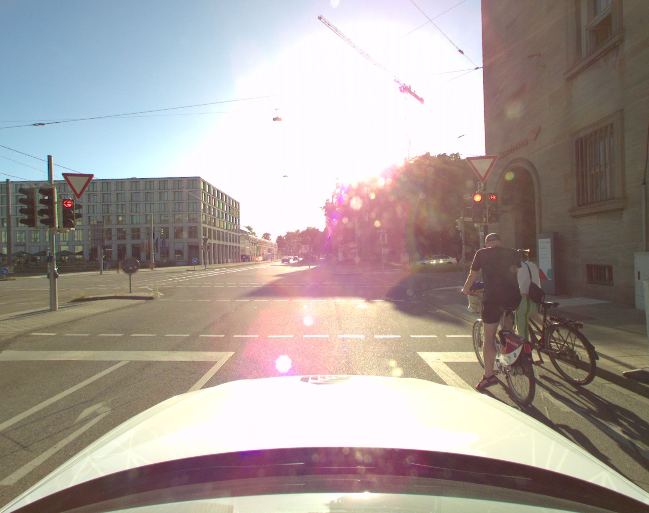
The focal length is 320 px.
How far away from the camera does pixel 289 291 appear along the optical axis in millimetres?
14154

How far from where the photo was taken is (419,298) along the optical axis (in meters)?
11.8

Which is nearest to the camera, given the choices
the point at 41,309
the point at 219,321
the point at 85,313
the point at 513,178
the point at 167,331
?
the point at 167,331

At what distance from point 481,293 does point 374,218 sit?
132 ft

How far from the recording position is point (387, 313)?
28.7ft

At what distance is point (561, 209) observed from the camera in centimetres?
1001

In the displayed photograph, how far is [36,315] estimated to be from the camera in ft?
27.6

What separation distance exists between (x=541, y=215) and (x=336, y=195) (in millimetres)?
41578

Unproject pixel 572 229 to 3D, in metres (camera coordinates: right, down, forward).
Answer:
(7.44, -0.81, 9.59)

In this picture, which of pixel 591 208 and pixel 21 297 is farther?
pixel 21 297

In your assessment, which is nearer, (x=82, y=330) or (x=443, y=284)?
(x=82, y=330)

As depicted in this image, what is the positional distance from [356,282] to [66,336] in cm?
1418

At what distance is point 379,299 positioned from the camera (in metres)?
11.7

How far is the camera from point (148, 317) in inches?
329

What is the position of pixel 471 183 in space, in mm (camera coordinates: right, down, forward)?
(19385, -9614, 42230)

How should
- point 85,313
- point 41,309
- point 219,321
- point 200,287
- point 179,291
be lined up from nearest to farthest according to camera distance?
point 219,321, point 85,313, point 41,309, point 179,291, point 200,287

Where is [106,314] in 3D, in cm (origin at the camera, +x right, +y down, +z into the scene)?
(-603, 157, 865)

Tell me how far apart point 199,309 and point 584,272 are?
11.3 meters

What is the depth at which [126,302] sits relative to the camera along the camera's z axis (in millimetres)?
10543

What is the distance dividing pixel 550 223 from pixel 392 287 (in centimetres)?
722

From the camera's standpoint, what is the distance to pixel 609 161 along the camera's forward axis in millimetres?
8226

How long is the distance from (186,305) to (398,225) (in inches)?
1427

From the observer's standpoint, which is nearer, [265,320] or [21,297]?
[265,320]
